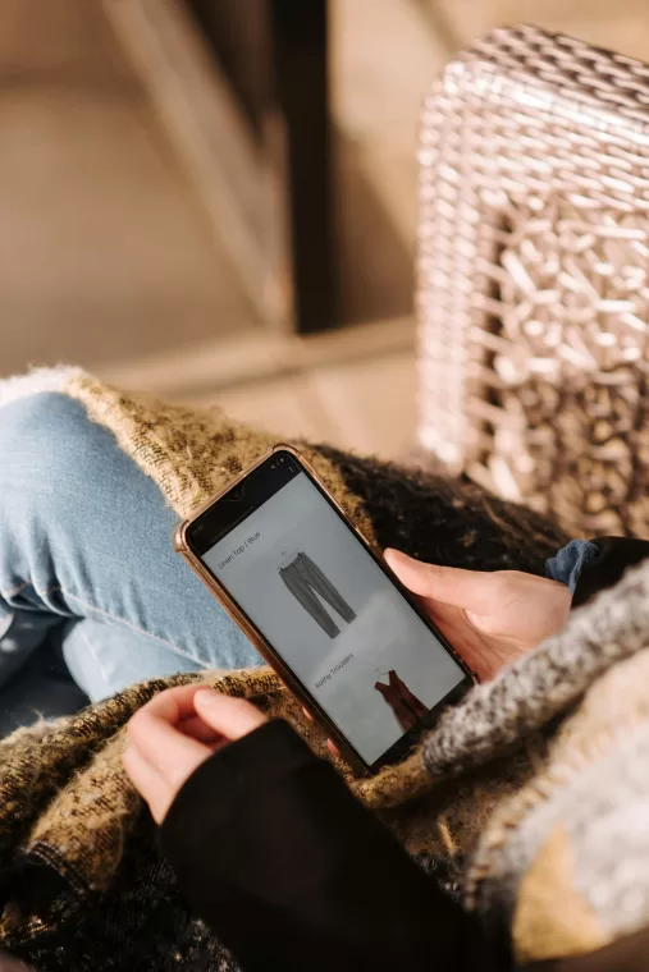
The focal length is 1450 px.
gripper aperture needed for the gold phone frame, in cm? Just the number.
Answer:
7.1
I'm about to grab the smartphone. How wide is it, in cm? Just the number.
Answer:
7.1
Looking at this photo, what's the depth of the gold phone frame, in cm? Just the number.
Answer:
66.2
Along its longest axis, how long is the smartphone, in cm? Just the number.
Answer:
14.6
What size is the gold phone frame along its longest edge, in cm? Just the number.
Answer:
14.3
